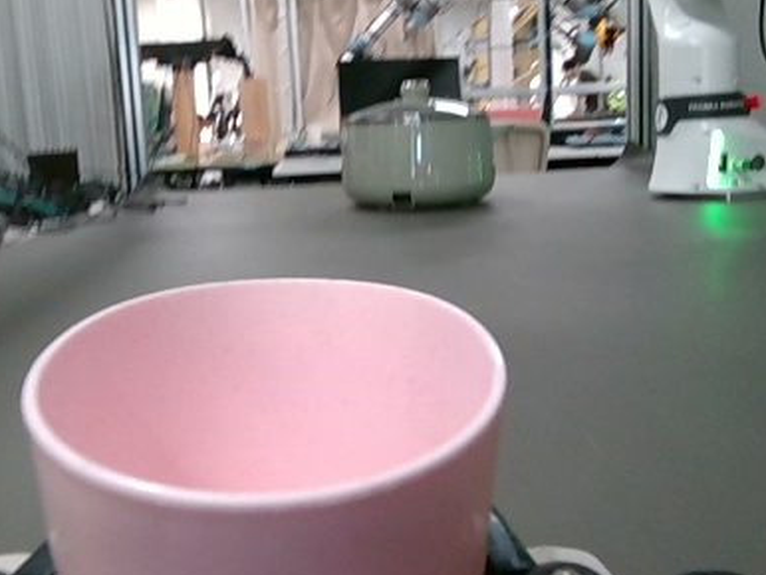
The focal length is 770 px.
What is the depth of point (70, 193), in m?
1.486
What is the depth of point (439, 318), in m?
0.131
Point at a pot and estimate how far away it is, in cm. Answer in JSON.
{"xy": [415, 149], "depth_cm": 114.9}
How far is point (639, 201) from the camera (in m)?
1.124
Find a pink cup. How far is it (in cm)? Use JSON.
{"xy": [266, 455], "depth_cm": 14.4}
